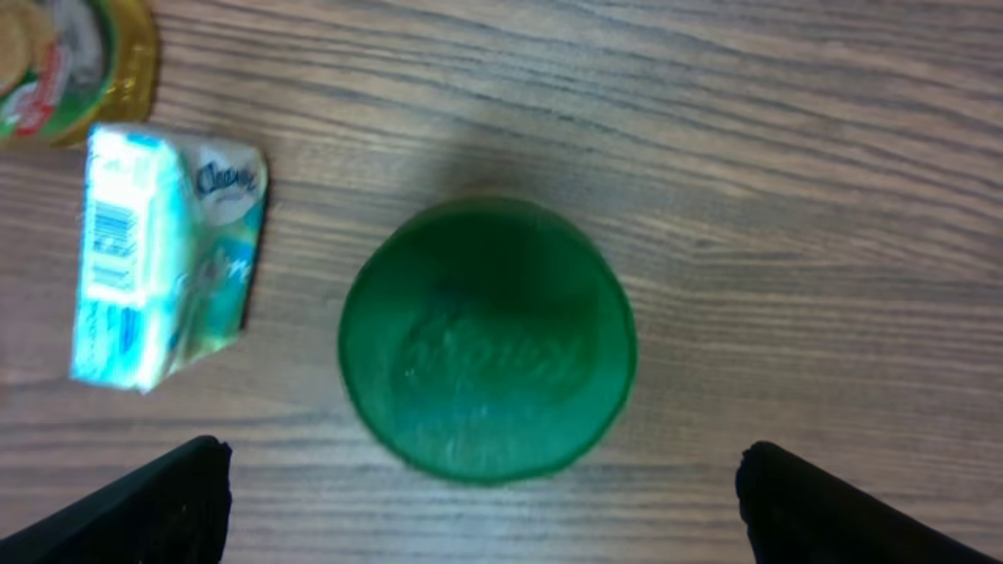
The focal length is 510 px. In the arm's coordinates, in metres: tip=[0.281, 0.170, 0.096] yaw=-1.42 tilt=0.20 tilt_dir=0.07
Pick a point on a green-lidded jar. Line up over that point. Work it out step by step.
Green-lidded jar: at (489, 342)
Spot straight below the gripper: (495, 413)
Offset right in the image ≈ -0.001 m
Offset up in the image ≈ 0.017 m
Image right, in the arm's axes = (cos(yaw), sin(yaw)) = (cos(-1.42), sin(-1.42)) = (0.150, -0.989)
Image up, in the arm's axes = (-sin(yaw), cos(yaw)) = (0.989, 0.150)
Move = offset right × image right + offset up × image up = -0.001 × (0.150, -0.989) + 0.017 × (0.989, 0.150) = (0.017, 0.004) m
New position = tip + move = (0.281, 0.170) + (0.017, 0.004) = (0.298, 0.174) m
Distance to move = √(0.017² + 0.004²) = 0.017 m
Lined up before moving (within 0.02 m)? 0.017 < 0.02, so yes
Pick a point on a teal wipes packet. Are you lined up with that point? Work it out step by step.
Teal wipes packet: at (176, 185)
Spot straight below the gripper: (495, 413)
Offset right in the image ≈ -0.088 m
Offset up in the image ≈ 0.049 m
Image right, in the arm's axes = (cos(yaw), sin(yaw)) = (cos(-1.42), sin(-1.42)) = (0.150, -0.989)
Image up, in the arm's axes = (-sin(yaw), cos(yaw)) = (0.989, 0.150)
Move = offset right × image right + offset up × image up = -0.088 × (0.150, -0.989) + 0.049 × (0.989, 0.150) = (0.035, 0.094) m
New position = tip + move = (0.281, 0.170) + (0.035, 0.094) = (0.316, 0.264) m
Distance to move = √(0.035² + 0.094²) = 0.100 m
Lined up (within 0.02 m)? 0.100 ≥ 0.02, so no
